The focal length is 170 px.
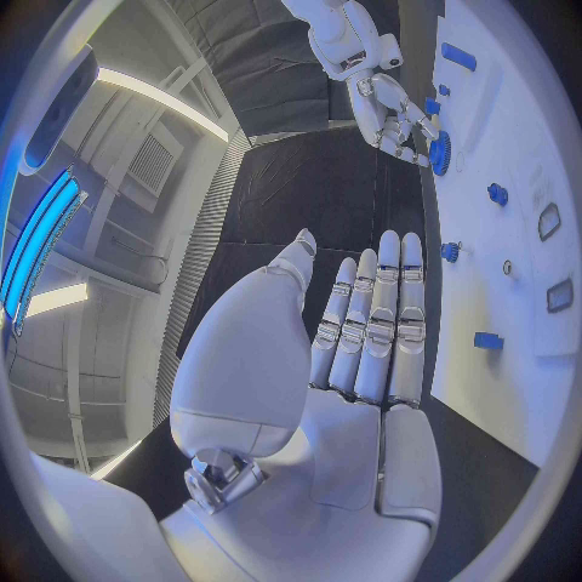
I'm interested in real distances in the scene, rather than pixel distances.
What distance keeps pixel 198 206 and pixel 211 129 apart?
28.72 inches

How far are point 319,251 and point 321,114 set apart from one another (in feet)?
2.747

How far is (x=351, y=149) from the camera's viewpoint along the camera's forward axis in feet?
2.639

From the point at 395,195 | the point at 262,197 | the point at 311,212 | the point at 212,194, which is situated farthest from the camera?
the point at 212,194

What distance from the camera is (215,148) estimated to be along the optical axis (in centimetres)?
152.7

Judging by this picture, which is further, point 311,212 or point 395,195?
point 311,212

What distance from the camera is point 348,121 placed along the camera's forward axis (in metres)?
0.884

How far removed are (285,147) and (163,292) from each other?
4.784ft

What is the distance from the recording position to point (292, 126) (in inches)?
39.63

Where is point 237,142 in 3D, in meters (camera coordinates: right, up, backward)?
(-0.611, 1.290, -1.410)

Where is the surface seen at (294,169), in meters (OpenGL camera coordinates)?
(-0.002, 0.647, -0.951)

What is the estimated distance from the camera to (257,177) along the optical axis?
3.532 feet

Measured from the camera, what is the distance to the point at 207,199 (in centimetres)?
134.2

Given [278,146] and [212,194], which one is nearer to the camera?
[278,146]

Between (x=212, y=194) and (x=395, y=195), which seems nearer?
(x=395, y=195)

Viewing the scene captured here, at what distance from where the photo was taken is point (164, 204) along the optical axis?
4.521 ft

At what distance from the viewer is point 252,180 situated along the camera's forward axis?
109.5cm

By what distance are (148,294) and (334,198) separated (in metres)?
1.752

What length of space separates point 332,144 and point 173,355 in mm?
1679

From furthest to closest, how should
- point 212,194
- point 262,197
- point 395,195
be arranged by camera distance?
point 212,194
point 262,197
point 395,195

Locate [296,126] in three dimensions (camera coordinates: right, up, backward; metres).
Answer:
(0.016, 1.010, -1.000)

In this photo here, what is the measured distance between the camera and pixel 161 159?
1.234 m

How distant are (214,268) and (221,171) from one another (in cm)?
90.6
